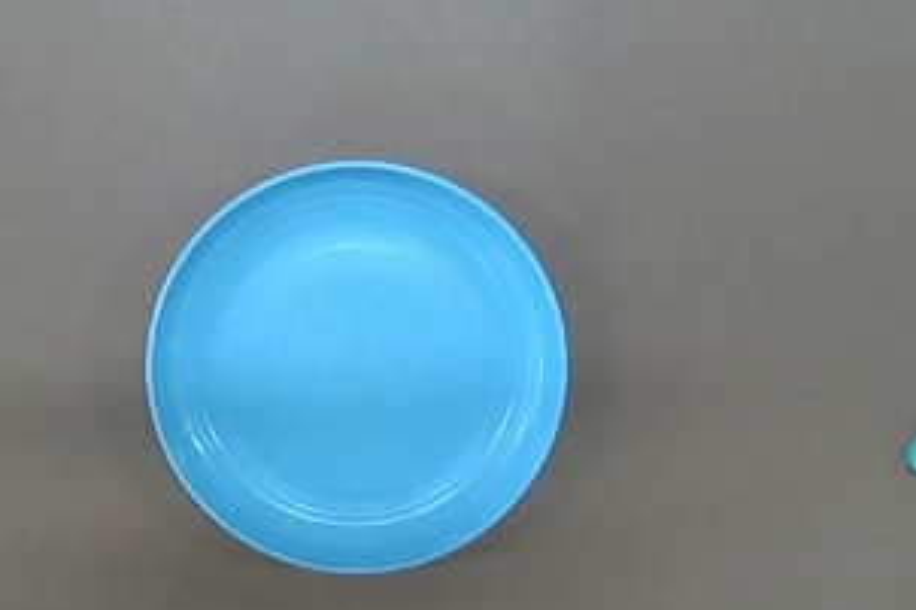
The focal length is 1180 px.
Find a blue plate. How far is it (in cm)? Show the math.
Position in the image: (356, 368)
Edges: (147, 367), (568, 367)
Span in the image = 568 - 147 = 421 px
Physical span: about 19.6 cm
Depth = focal length * physical span / span in the image = 1180 * 19.6 / 421 = 54.9 cm
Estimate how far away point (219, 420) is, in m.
0.567
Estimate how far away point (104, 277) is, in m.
0.567
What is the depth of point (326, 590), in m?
0.595
